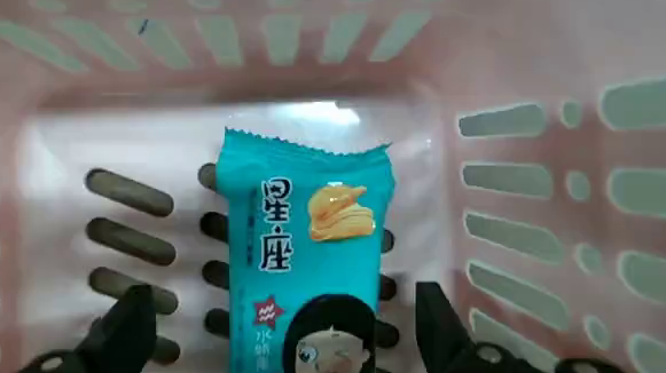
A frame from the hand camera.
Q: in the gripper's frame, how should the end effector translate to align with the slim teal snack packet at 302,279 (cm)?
The move is 0.5 centimetres right and 1.3 centimetres up.
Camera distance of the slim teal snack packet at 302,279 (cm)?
Close to 13.1 centimetres.
